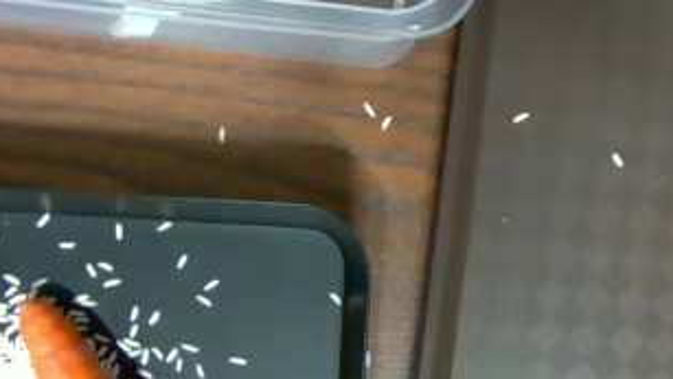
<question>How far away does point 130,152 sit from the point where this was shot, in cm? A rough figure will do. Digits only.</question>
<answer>30</answer>
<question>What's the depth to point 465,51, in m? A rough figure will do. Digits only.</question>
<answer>0.29</answer>
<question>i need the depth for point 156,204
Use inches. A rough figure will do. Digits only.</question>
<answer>12</answer>
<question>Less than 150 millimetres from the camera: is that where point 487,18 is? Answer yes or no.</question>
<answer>no</answer>
